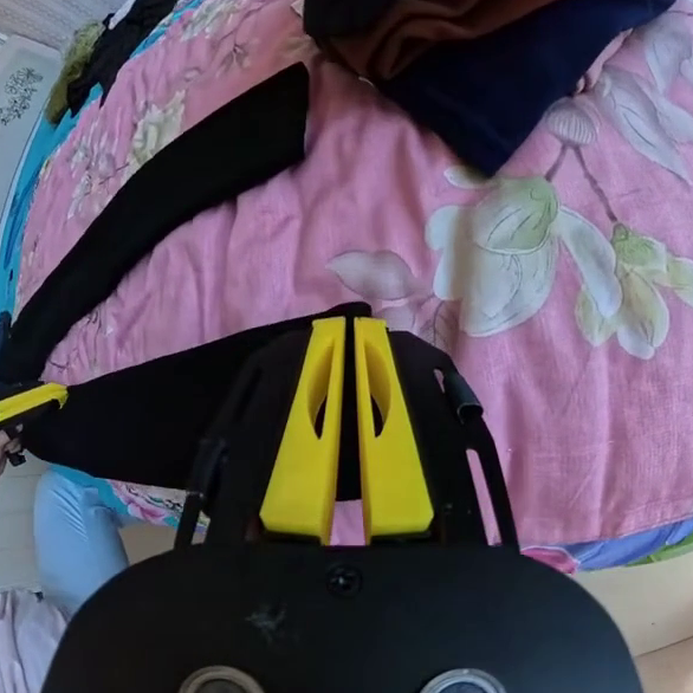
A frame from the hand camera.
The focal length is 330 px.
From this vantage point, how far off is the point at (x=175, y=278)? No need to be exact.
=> about 0.26m
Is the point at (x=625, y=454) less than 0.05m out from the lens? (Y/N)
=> N
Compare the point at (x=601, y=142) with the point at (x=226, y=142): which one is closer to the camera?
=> the point at (x=601, y=142)
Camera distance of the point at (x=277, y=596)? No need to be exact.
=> about 0.04m
